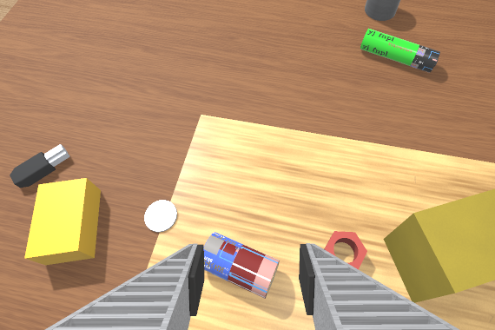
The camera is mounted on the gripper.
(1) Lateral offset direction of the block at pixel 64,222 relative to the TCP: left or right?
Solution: left
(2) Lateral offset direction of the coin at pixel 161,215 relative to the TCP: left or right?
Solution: left
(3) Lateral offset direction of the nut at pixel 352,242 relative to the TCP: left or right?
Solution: right
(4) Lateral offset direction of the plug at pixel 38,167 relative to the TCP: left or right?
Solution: left
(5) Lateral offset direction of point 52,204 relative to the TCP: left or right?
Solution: left
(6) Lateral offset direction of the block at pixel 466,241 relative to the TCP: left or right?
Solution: right
